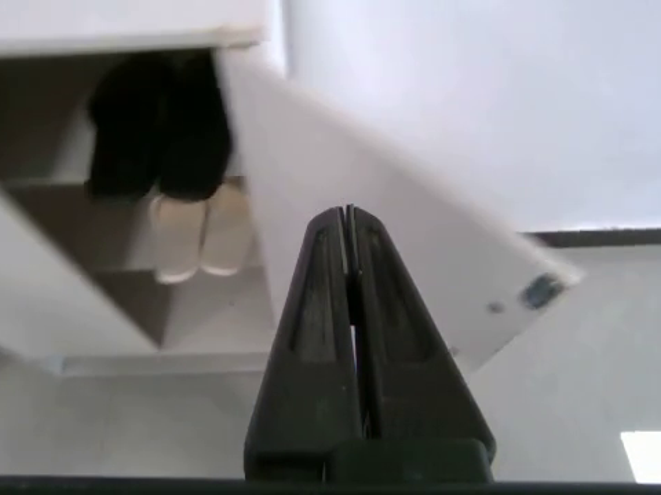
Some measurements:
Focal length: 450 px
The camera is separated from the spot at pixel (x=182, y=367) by 102.2 centimeters.
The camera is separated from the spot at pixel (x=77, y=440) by 96.1 centimeters.
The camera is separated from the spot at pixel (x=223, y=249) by 75.1 centimeters.
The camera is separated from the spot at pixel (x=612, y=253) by 108.2 centimeters.
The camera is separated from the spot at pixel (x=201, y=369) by 101.8 centimeters.
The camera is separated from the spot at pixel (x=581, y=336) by 101.1 centimeters.
